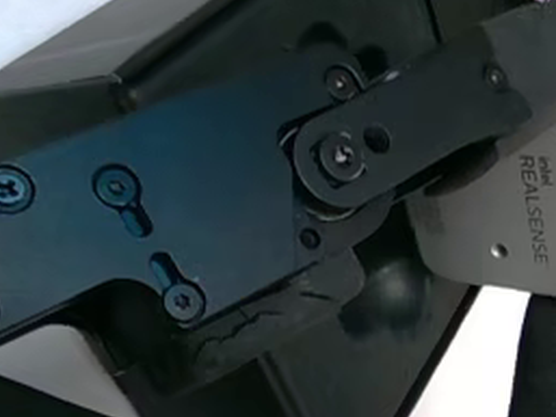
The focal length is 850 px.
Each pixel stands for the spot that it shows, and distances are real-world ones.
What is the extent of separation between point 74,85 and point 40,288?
0.174 feet

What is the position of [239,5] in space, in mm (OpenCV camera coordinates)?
(-5, -30, 138)

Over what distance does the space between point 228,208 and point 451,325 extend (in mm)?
109

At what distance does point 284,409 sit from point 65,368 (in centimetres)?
3.8

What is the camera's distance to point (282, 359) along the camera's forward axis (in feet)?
0.44

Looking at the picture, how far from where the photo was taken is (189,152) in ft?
0.28

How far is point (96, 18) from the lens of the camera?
0.16 meters

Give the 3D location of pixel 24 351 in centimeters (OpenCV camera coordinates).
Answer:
(-4.0, 2.3, 14.2)

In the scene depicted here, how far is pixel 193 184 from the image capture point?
0.277 feet

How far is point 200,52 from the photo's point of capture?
131mm

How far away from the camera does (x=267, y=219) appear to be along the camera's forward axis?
8.7 cm

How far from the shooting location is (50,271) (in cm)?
7.6

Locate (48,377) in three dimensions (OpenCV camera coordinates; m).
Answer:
(-0.037, 0.028, 0.145)

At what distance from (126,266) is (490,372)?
9.23 inches

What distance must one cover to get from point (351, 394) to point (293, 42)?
2.38 inches

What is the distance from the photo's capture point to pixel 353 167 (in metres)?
0.09

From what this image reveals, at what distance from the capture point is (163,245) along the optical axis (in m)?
0.08
